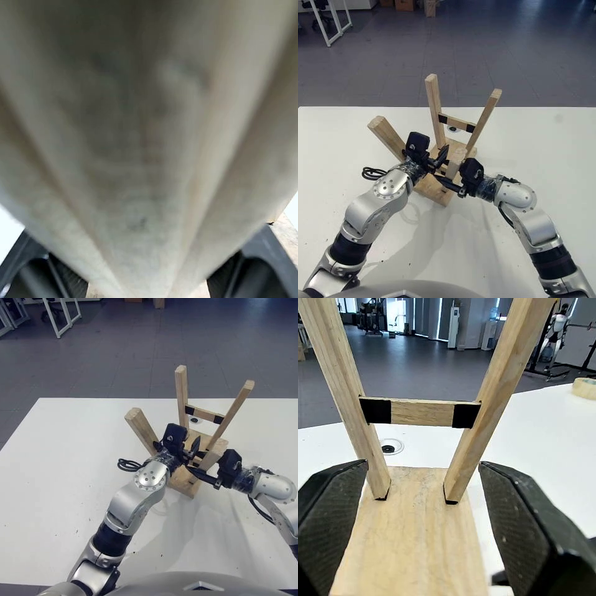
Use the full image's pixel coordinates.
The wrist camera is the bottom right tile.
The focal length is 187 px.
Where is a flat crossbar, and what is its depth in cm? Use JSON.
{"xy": [421, 413], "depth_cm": 16.8}
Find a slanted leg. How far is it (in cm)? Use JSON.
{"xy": [502, 379], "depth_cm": 13.3}
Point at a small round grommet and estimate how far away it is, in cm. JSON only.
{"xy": [388, 449], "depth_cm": 35.8}
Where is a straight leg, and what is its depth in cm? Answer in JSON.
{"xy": [341, 379], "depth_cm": 13.9}
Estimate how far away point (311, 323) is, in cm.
11.6
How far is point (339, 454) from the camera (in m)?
0.33
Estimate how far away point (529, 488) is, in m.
0.07
